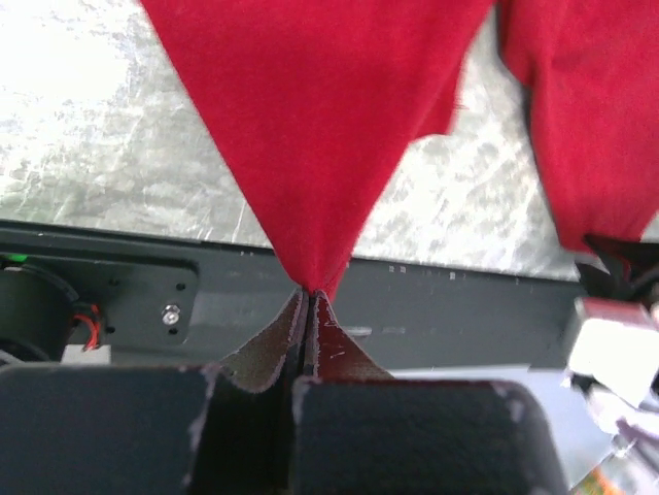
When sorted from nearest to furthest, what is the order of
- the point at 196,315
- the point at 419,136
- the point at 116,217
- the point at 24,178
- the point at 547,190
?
the point at 24,178, the point at 116,217, the point at 419,136, the point at 196,315, the point at 547,190

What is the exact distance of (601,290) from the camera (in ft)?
1.089

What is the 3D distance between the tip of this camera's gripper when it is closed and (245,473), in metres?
0.098

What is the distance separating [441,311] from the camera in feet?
1.216

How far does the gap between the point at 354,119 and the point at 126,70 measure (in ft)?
0.395

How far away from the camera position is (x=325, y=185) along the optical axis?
0.226m

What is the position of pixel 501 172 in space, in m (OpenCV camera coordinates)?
(0.133, -0.059, 0.306)

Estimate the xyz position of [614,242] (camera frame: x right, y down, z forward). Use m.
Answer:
(0.252, -0.006, 0.352)

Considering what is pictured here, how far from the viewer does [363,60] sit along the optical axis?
218 millimetres

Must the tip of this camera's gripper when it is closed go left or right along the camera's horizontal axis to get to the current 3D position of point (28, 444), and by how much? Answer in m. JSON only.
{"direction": "left", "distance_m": 0.017}

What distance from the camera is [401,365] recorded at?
39.5cm

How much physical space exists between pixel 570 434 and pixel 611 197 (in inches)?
18.32

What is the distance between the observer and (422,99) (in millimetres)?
235

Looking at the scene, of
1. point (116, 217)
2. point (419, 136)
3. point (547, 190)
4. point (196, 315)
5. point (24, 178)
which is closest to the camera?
point (24, 178)

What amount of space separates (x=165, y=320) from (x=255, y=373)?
0.233m

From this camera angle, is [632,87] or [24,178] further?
[632,87]

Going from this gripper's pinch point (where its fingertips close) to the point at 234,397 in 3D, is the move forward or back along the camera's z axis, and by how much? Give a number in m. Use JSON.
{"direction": "back", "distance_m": 0.109}

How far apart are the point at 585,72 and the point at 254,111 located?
0.228 metres

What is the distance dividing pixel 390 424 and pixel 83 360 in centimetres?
30.5

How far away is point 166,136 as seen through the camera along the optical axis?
22.2 cm

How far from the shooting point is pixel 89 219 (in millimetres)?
234

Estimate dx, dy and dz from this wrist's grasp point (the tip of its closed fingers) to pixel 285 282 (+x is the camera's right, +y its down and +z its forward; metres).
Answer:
(-0.025, 0.006, 0.149)

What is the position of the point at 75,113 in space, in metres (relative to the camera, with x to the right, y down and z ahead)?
(-0.128, -0.069, 0.203)

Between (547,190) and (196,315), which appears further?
(547,190)

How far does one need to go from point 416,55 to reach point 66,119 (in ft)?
0.619

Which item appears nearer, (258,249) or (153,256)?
(153,256)

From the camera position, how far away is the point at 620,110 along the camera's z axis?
302 mm
